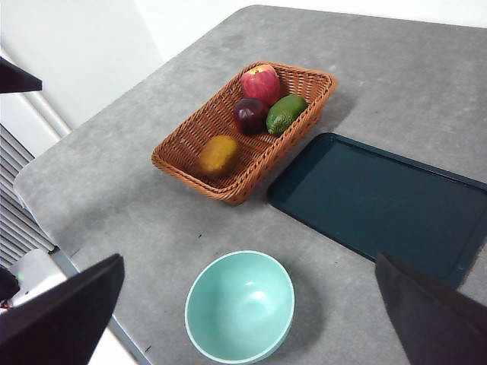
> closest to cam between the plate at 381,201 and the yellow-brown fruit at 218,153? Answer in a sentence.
Looking at the plate at 381,201 and the yellow-brown fruit at 218,153, what sits nearer the lens is the plate.
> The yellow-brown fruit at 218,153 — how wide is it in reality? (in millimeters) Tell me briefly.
The true width of the yellow-brown fruit at 218,153 is 65mm.
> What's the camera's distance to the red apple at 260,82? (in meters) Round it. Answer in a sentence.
The distance from the camera to the red apple at 260,82 is 0.59m.
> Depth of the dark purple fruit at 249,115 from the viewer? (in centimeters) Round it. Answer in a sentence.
The dark purple fruit at 249,115 is at a depth of 56cm.
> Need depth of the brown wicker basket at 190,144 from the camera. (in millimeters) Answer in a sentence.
Looking through the camera, the brown wicker basket at 190,144 is about 599mm away.
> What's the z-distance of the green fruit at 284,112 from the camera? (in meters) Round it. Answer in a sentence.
The z-distance from the camera to the green fruit at 284,112 is 0.54m.
